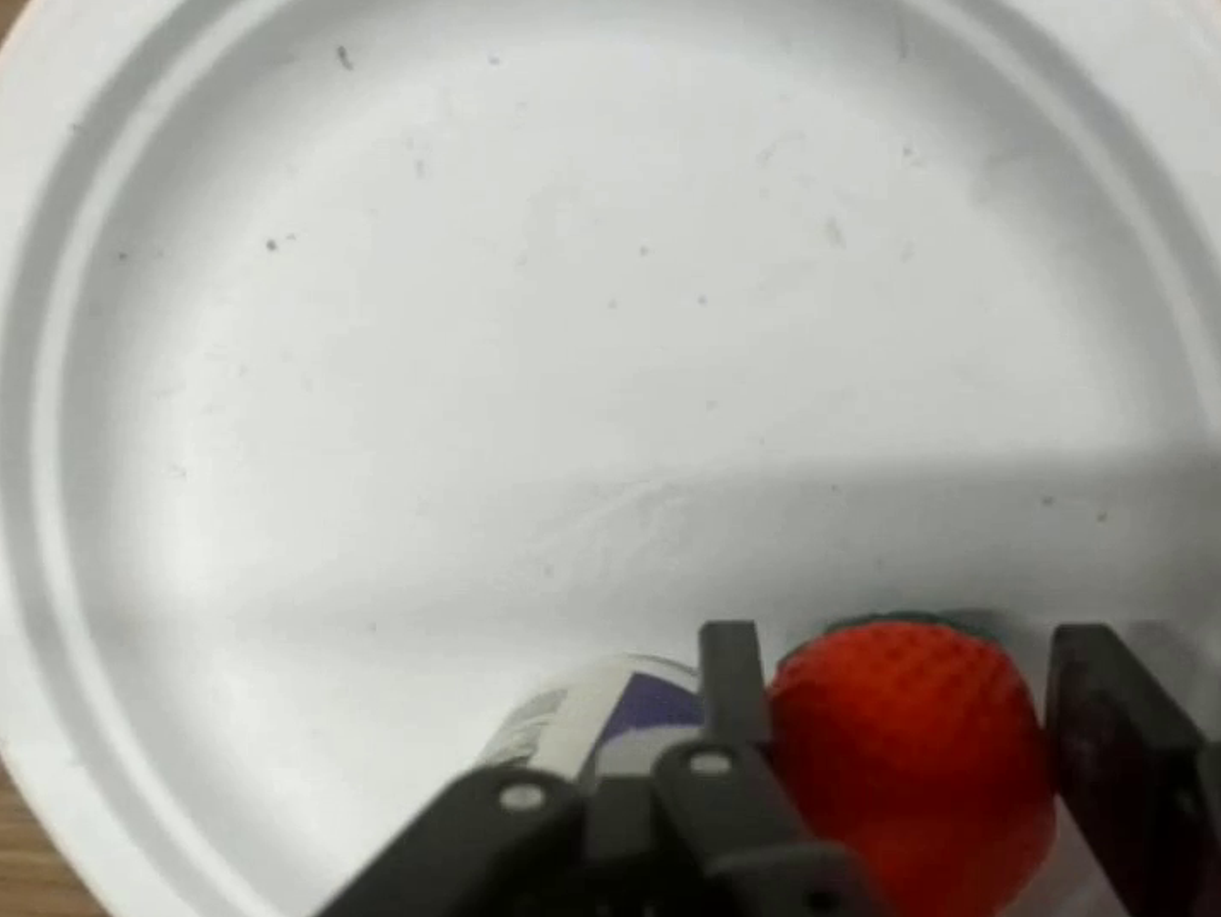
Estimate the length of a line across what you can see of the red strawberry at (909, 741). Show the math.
True size ≈ 4.1 cm
Endpoints: (818, 636), (1029, 879)
Size in pixels = √((1029 − 818)² + (879 − 636)²) = 322 px
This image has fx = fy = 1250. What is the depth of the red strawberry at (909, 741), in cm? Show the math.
Distance = focal length × true size ÷ size in pixels = 1250 × 4.1 ÷ 322 = 15.9 cm
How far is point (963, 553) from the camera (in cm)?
18.8
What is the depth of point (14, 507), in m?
0.195
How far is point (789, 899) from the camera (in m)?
0.097
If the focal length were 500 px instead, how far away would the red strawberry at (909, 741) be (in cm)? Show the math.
Distance = focal length × true size ÷ size in pixels = 500 × 4.1 ÷ 322 = 6.4 cm
